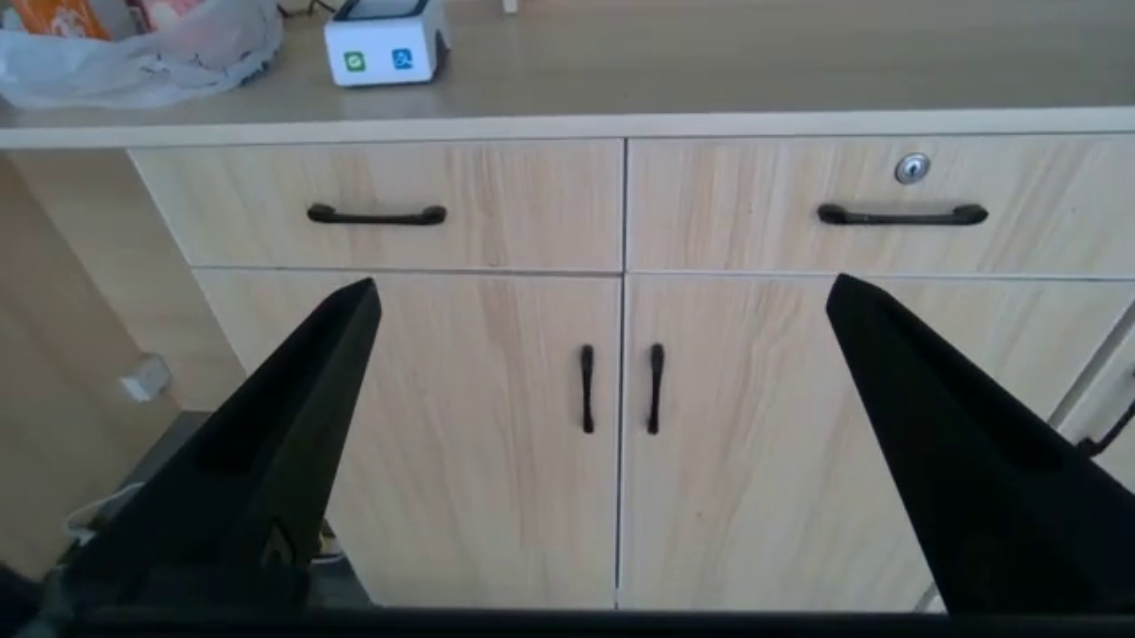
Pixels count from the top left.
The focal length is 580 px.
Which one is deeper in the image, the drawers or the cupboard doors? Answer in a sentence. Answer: Depth comparison of the cupboard doors and the drawers: the farther is the cupboard doors.
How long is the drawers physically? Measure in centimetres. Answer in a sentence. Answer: The actual length of the drawers is close to 39.7 cm.
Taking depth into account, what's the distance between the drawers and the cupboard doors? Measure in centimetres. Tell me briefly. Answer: Straight-line distance, the drawers to the cupboard doors: 43.8 cm.
